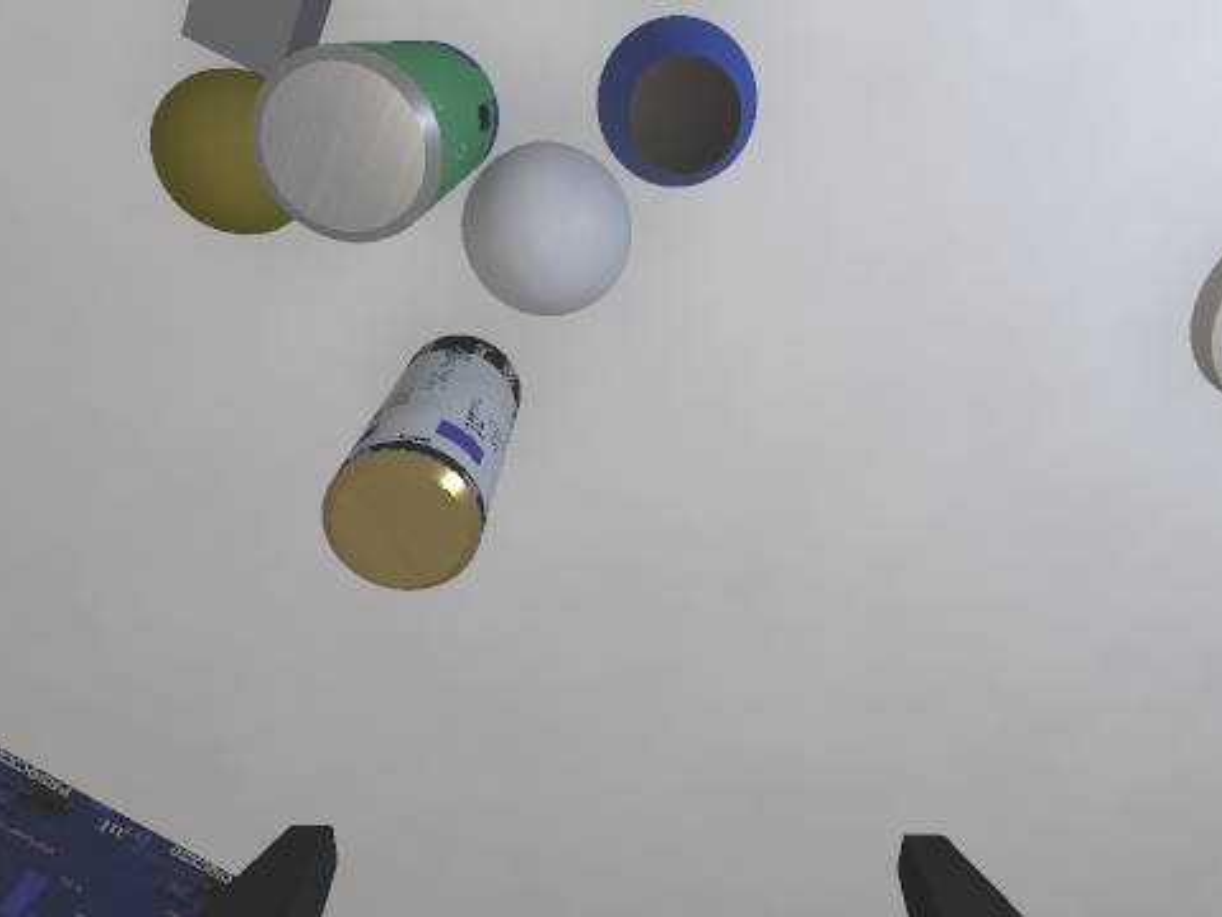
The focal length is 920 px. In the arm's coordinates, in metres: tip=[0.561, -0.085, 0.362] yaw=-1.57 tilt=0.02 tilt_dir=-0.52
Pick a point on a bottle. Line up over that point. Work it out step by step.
Bottle: pixel (675, 100)
Where the gripper would land: (623, 298)
Gap right in the picture ≈ 0.013 m
Gap up in the picture ≈ 0.091 m
Picture right, in the arm's axes = (cos(yaw), sin(yaw)) = (cos(-1.57), sin(-1.57)) = (0.001, -1.000)
Picture up, in the arm's axes = (-sin(yaw), cos(yaw)) = (1.000, 0.001)
Move = gap right × picture right + gap up × picture up = 0.013 × (0.001, -1.000) + 0.091 × (1.000, 0.001) = (0.091, -0.013) m
Goal = tip + move = (0.561, -0.085) + (0.091, -0.013) = (0.652, -0.098) m
Length of the move = √(0.091² + (-0.013)²) = 0.092 m
Lined up already (within 0.02 m)? 0.092 ≥ 0.02, so no
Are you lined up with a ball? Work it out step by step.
Ball: pixel (546, 227)
Where the gripper would land: (623, 298)
Gap right in the picture ≈ -0.028 m
Gap up in the picture ≈ 0.043 m
Picture right, in the arm's axes = (cos(yaw), sin(yaw)) = (cos(-1.57), sin(-1.57)) = (0.001, -1.000)
Picture up, in the arm's axes = (-sin(yaw), cos(yaw)) = (1.000, 0.001)
Move = gap right × picture right + gap up × picture up = -0.028 × (0.001, -1.000) + 0.043 × (1.000, 0.001) = (0.043, 0.028) m
Goal = tip + move = (0.561, -0.085) + (0.043, 0.028) = (0.604, -0.057) m
Length of the move = √(0.043² + 0.028²) = 0.051 m
Lined up (within 0.02 m)? 0.051 ≥ 0.02, so no
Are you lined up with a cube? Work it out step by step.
Cube: pixel (255, 29)
Where the gripper would land: (623, 298)
Gap right in the picture ≈ -0.133 m
Gap up in the picture ≈ 0.105 m
Picture right, in the arm's axes = (cos(yaw), sin(yaw)) = (cos(-1.57), sin(-1.57)) = (0.001, -1.000)
Picture up, in the arm's axes = (-sin(yaw), cos(yaw)) = (1.000, 0.001)
Move = gap right × picture right + gap up × picture up = -0.133 × (0.001, -1.000) + 0.105 × (1.000, 0.001) = (0.105, 0.133) m
Goal = tip + move = (0.561, -0.085) + (0.105, 0.133) = (0.666, 0.048) m
Length of the move = √(0.105² + 0.133²) = 0.169 m
Lined up (within 0.02 m)? 0.169 ≥ 0.02, so no
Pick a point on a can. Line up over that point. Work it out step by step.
Can: pixel (426, 467)
Where the gripper would land: (623, 298)
Gap right in the picture ≈ -0.062 m
Gap up in the picture ≈ -0.022 m
Picture right, in the arm's axes = (cos(yaw), sin(yaw)) = (cos(-1.57), sin(-1.57)) = (0.001, -1.000)
Picture up, in the arm's axes = (-sin(yaw), cos(yaw)) = (1.000, 0.001)
Move = gap right × picture right + gap up × picture up = -0.062 × (0.001, -1.000) + (-0.022) × (1.000, 0.001) = (-0.022, 0.062) m
Goal = tip + move = (0.561, -0.085) + (-0.022, 0.062) = (0.539, -0.023) m
Length of the move = √((-0.022)² + 0.062²) = 0.066 m
Lined up already (within 0.02 m)? 0.066 ≥ 0.02, so no
